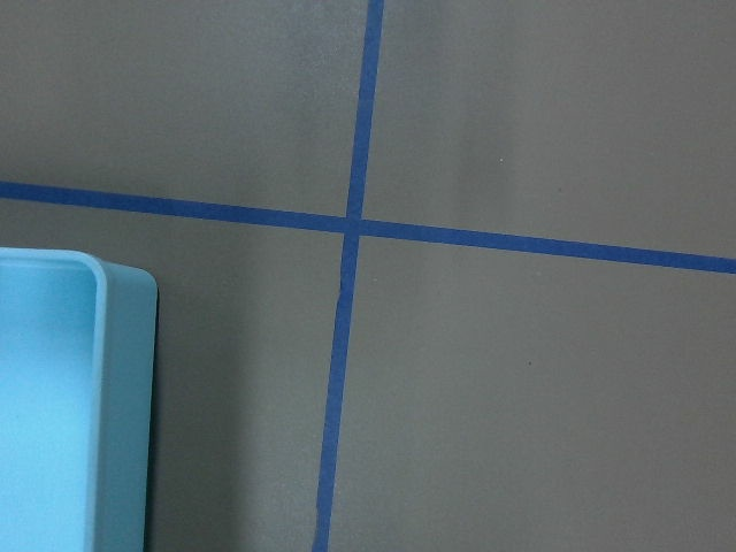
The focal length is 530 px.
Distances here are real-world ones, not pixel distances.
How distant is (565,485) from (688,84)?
286 millimetres

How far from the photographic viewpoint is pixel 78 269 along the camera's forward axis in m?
0.328

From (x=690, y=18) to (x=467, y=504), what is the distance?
1.190 ft

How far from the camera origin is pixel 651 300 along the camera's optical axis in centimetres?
36.2

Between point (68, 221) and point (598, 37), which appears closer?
point (68, 221)

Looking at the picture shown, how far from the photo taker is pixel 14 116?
327mm

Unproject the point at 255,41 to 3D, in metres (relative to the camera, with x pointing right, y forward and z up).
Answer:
(-0.072, 0.337, 0.148)

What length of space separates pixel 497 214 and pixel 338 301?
4.72 inches

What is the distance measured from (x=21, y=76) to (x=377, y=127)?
223 mm

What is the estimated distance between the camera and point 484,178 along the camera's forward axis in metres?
0.351

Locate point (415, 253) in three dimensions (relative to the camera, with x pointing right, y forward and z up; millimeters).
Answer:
(31, 349, 13)

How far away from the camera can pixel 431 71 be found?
34.7 centimetres

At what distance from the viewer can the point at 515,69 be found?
0.351 metres

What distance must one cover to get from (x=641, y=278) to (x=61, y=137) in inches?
15.29

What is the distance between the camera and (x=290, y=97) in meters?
0.340

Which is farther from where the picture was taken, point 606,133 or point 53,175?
point 606,133

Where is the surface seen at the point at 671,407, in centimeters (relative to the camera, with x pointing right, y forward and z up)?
(20.9, 36.5, -9.2)

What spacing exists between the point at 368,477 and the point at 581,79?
11.82 inches

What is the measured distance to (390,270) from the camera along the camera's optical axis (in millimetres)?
348

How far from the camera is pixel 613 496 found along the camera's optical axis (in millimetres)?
363
